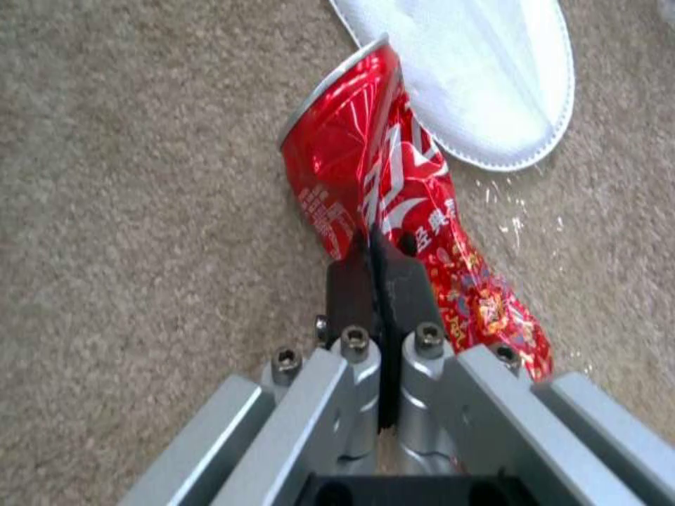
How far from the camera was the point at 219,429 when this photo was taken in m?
0.07

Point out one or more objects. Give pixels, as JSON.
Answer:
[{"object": "floor", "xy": [140, 211]}, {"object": "soft white cloth slipper", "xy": [485, 78]}]

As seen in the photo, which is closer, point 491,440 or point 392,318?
point 491,440

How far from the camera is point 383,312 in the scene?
11.0cm

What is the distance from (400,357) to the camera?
0.10m

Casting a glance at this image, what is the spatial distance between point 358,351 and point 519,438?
0.04 metres

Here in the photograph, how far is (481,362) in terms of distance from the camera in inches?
3.08

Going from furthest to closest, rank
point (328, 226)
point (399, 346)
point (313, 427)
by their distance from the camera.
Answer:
point (328, 226) → point (399, 346) → point (313, 427)

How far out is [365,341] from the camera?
0.09m

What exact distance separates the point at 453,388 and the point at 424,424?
0.052 ft

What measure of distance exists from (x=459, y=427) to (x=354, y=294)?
4.4cm

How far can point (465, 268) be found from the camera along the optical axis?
141 millimetres

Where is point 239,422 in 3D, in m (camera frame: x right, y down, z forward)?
(-0.021, 0.028, 0.072)

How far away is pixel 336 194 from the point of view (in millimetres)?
132

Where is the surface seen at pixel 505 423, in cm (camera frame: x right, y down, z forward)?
(3.3, 2.6, 6.7)

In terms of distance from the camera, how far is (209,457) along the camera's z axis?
6.5 cm

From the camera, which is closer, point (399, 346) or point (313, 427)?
point (313, 427)
